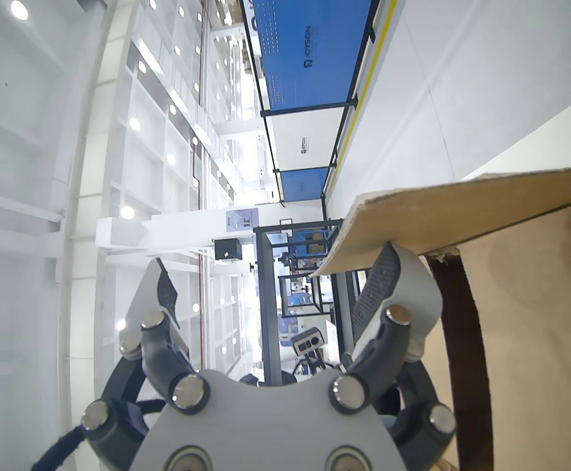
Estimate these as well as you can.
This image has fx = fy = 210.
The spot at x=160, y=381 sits 6 centimetres from the camera.
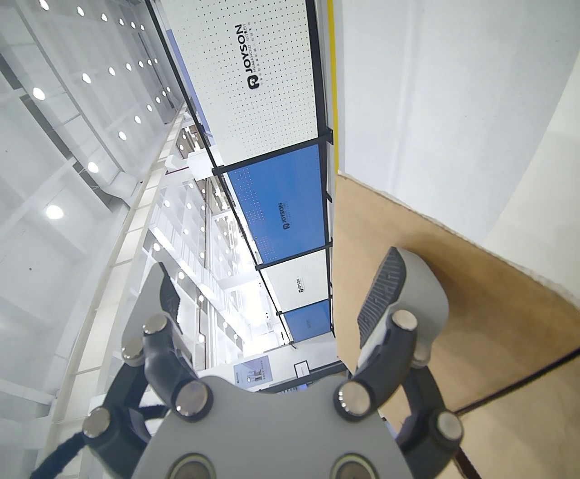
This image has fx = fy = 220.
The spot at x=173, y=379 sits 6 centimetres from the camera.
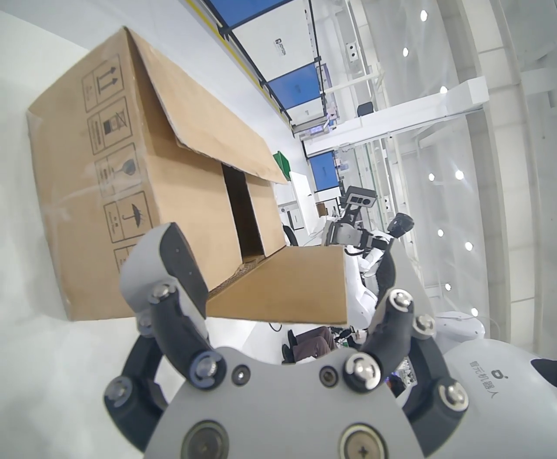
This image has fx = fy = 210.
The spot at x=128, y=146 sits 16 centimetres from the camera.
